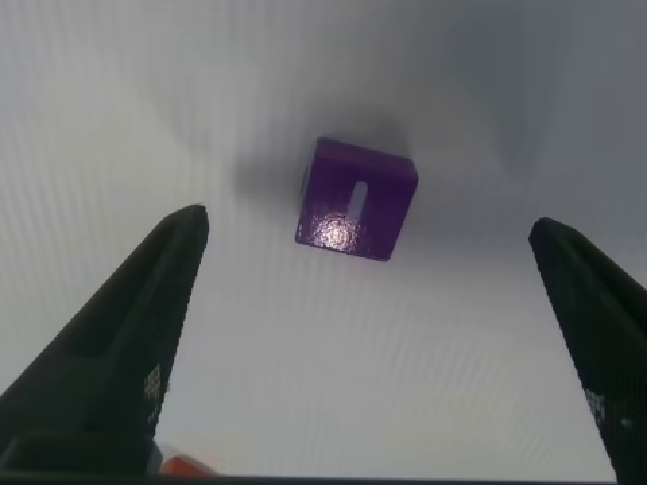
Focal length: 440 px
distance from the block @ (x=359, y=200) to the point at (x=464, y=298) is roughly 2.5 inches
Of the point at (x=351, y=322) and the block @ (x=359, y=200), the shallower in depth is the block @ (x=359, y=200).
From the lens, the point at (x=136, y=136) is about 5.3 inches away.
Of the point at (x=464, y=298) and the point at (x=212, y=150), the more distant from the viewpoint is the point at (x=464, y=298).
